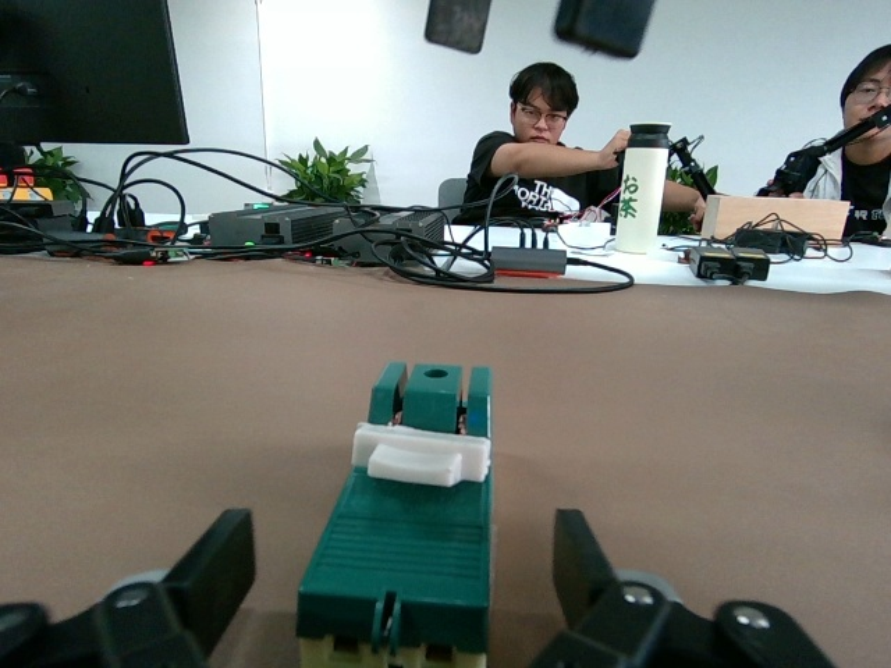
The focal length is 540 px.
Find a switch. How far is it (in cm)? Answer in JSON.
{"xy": [411, 535], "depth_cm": 13.6}
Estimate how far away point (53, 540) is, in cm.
17.7
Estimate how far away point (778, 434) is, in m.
0.265
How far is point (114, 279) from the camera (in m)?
0.565
